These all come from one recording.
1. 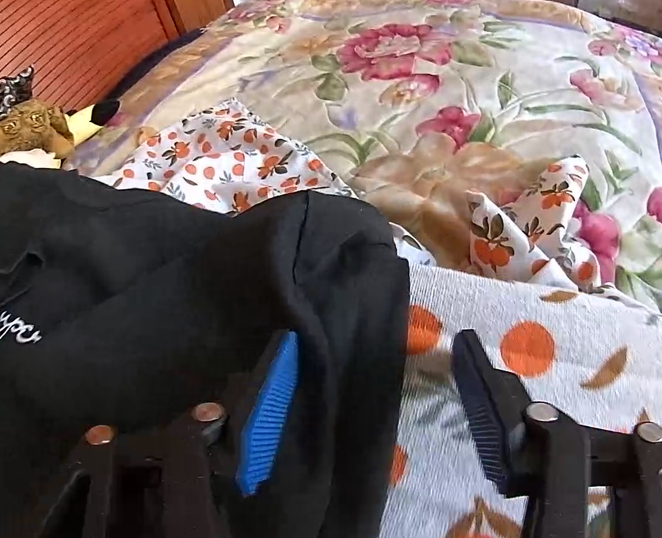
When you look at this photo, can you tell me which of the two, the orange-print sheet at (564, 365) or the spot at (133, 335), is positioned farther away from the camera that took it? the spot at (133, 335)
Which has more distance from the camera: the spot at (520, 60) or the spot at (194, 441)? the spot at (520, 60)
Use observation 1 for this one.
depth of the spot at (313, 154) 21.0 inches
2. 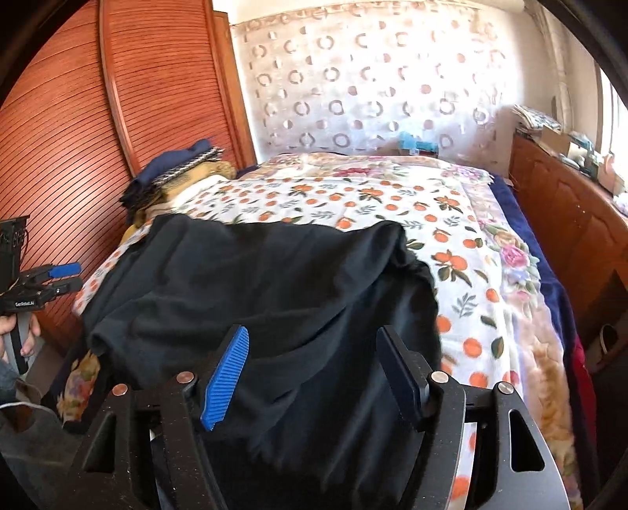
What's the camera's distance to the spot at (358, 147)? 76.9 inches
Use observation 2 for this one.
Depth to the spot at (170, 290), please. 8.9 inches
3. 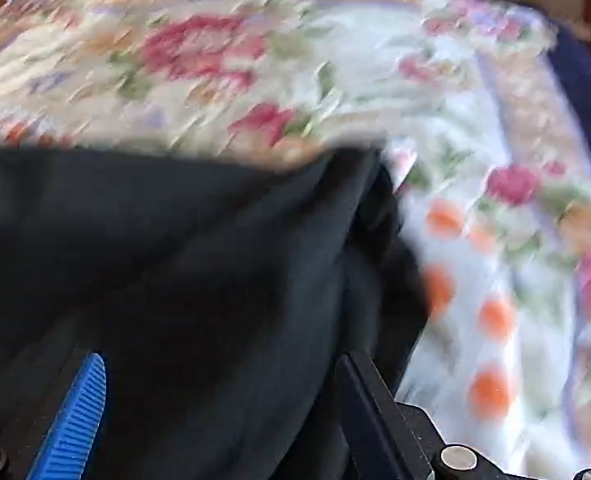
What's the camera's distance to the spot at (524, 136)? 29.0 inches
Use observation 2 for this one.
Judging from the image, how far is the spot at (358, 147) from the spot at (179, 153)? 70.5 inches
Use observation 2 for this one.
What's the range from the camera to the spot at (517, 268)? 21.1 inches
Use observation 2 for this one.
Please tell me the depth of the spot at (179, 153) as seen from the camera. 19.8 inches
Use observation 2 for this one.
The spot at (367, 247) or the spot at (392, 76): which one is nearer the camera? the spot at (367, 247)
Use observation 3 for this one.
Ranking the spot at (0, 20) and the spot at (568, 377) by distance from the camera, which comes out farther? the spot at (0, 20)
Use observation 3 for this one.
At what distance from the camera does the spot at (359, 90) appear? 30.8 inches
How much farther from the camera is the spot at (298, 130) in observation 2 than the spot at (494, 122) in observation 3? 50.3 inches
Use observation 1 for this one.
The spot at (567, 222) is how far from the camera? 13.6 inches
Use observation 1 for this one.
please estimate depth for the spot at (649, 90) 20.0 inches
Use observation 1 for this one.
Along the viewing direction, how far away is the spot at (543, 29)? 25.7 inches
